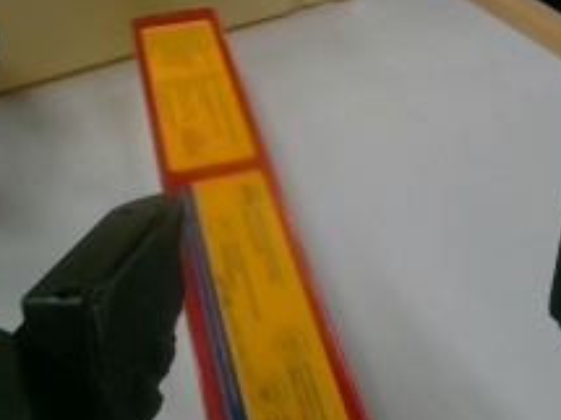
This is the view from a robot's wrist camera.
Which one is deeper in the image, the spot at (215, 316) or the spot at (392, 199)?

It would be the spot at (392, 199).

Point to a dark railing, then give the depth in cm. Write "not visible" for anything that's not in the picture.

not visible

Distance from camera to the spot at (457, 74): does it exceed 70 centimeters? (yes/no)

No.

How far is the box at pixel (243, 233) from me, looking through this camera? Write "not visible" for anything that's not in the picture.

Approximately 24.0 centimeters.

